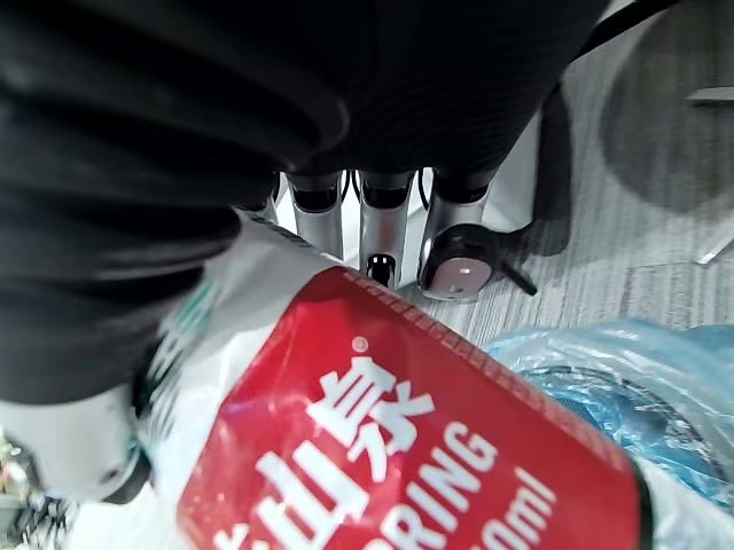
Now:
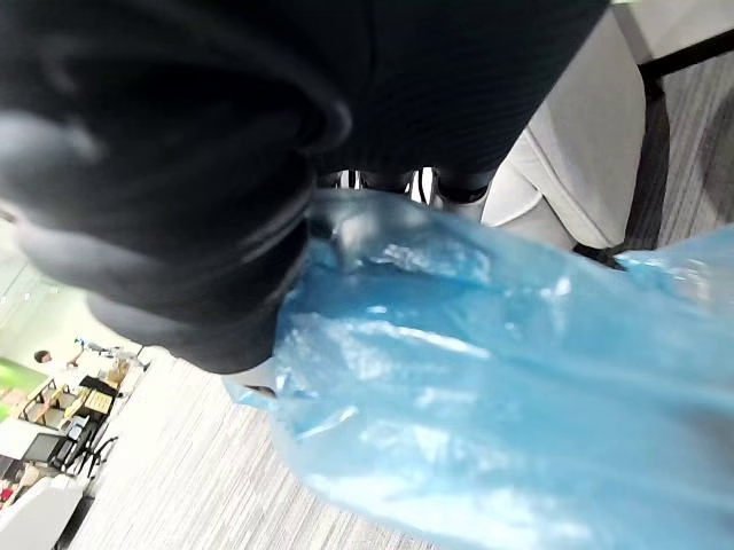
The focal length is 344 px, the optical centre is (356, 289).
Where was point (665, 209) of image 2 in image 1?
[573, 189]
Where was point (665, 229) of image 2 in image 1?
[576, 208]
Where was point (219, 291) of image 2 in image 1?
on the gripper
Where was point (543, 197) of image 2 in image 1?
hidden
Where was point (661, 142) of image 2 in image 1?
[564, 128]
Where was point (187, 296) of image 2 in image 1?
on the gripper
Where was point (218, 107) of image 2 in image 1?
on the gripper
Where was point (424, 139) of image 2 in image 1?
on the gripper
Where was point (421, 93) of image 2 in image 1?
on the gripper
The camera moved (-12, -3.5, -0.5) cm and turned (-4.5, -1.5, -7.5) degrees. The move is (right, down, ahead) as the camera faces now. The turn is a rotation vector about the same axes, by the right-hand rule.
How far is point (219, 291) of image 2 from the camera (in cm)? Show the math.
Match in image 1: it moves with the camera, so can't triangulate
Depth by eye ≈ 6.3 cm
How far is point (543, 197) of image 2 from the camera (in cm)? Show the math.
Match in image 1: hidden, so can't triangulate
Depth by eye ≈ 54.7 cm
